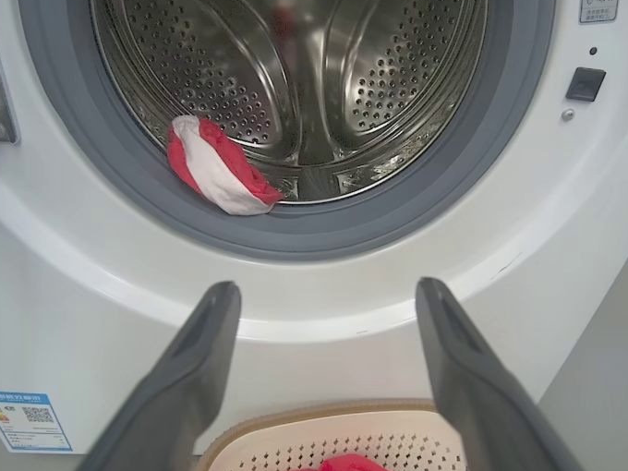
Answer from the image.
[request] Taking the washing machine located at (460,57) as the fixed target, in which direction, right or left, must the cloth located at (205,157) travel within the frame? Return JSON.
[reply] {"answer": "right"}
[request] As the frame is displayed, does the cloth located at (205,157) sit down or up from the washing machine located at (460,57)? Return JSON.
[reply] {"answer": "down"}
